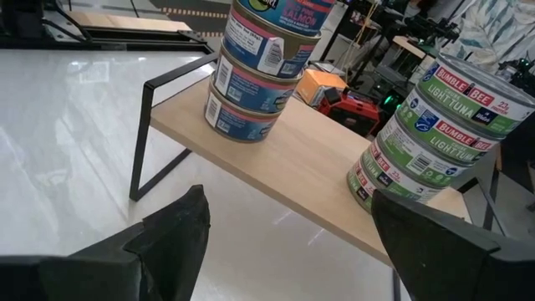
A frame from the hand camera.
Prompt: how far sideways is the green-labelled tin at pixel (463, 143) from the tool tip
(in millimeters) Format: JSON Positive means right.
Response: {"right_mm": 152}

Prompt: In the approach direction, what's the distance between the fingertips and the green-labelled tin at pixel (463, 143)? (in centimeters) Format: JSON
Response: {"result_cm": 11.7}

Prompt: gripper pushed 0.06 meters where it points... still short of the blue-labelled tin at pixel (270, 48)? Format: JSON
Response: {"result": true}

